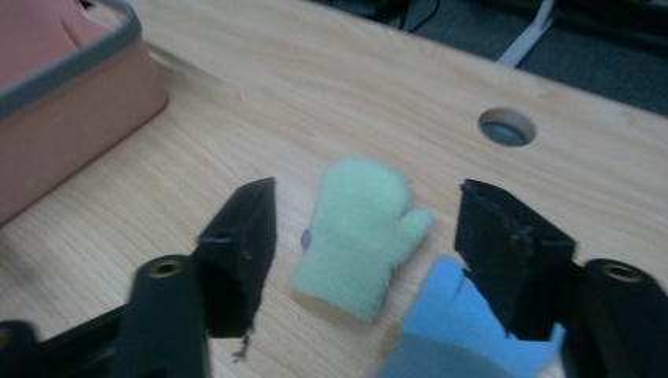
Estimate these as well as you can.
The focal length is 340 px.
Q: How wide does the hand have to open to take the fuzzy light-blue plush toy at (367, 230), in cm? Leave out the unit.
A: 6.9
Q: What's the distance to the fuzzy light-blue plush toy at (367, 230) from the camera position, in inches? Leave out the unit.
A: 9.1
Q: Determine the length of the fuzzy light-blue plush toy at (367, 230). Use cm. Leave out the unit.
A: 10.2
